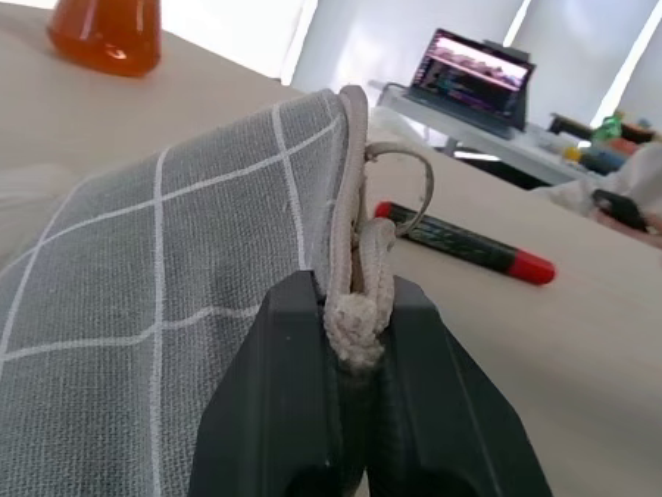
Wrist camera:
At what distance from the camera does point (19,480) appear (cm)? Format: JSON
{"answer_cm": 8.7}

depth of point (342,147)
I need it in cm. Format: JSON
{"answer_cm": 12.5}

distance camera point (321,174)
I need it in cm. Format: JSON
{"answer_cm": 12.2}

Where along the depth axis is point (56,331), counting from the camera (cm)? Format: JSON
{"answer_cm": 11.3}

I need to know which is nearer the camera, point (280,219) or point (13,421). Format: JSON
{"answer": "point (13,421)"}

Please verify whether the lens is less than 30 cm from point (3,291). Format: JSON
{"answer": true}

Measure the straight-line distance from point (19,480) to point (342,147). I need it in cm. Format: JSON
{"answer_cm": 8.7}

